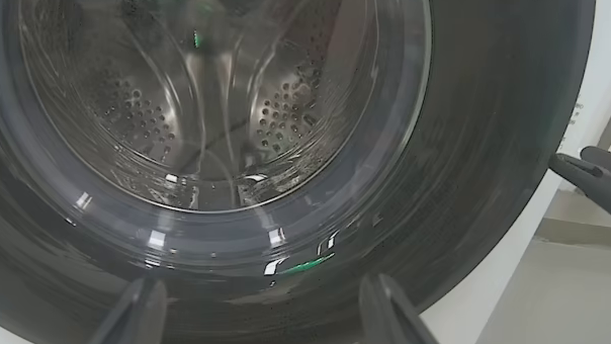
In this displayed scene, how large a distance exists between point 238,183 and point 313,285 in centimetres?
10.3

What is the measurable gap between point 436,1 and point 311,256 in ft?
0.660

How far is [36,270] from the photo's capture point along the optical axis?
0.330 m

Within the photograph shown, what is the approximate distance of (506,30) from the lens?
0.316 metres

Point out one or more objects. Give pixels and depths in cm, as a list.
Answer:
- washing machine door (504, 108): 33.5 cm

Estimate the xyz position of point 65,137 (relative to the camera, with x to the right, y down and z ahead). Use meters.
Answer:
(-0.179, -0.026, 0.356)

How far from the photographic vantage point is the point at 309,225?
40.9 centimetres

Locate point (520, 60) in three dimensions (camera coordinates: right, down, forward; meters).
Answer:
(0.132, -0.068, 0.322)

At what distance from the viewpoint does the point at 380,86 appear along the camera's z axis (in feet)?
1.200

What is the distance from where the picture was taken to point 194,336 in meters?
0.373

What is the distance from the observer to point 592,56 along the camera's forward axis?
1.238 ft

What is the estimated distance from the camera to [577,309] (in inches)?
42.41

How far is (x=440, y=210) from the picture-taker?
365 millimetres

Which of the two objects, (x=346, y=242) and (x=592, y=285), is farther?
(x=592, y=285)

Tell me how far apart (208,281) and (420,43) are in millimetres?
231

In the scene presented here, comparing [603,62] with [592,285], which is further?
[592,285]

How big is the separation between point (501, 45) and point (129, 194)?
0.282 meters
